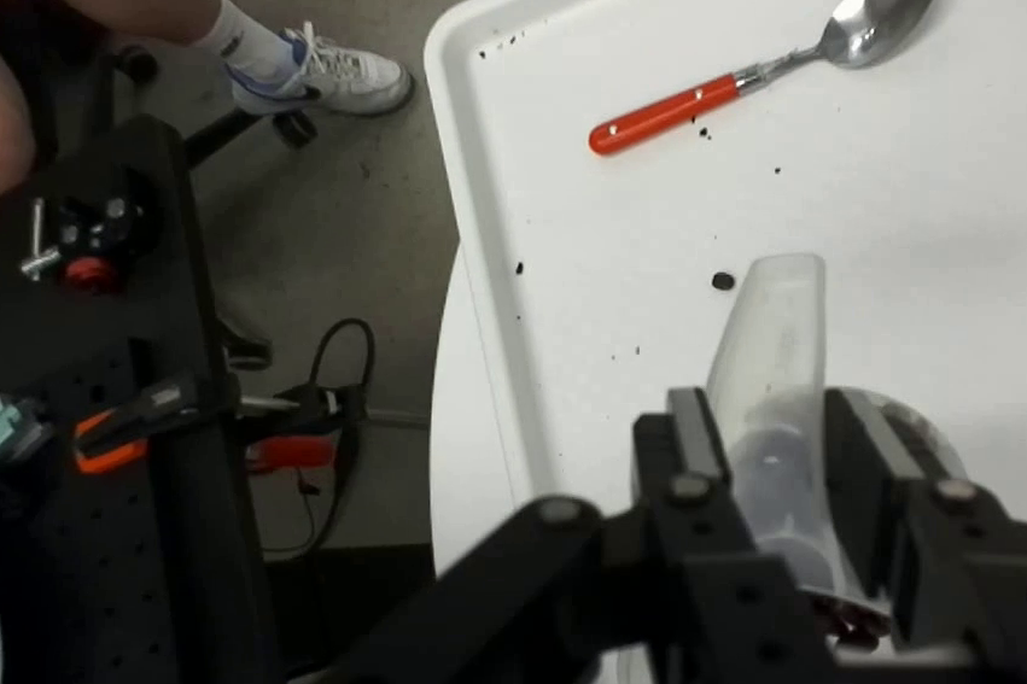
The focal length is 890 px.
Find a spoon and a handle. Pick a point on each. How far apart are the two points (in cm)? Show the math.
Spoon: at (876, 15), depth ~ 44.2 cm
Handle: at (635, 127), depth ~ 48.3 cm
Gap in the image plane ~ 12.7 cm
Depth gap = 48.3 - 44.2 = 4.1 cm
Distance = sqrt(gap in the image plane**2 + depth gap**2) = sqrt(12.7**2 + 4.1**2) = 13.3 cm
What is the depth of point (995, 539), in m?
0.117
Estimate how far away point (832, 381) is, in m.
0.438
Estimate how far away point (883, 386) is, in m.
0.429
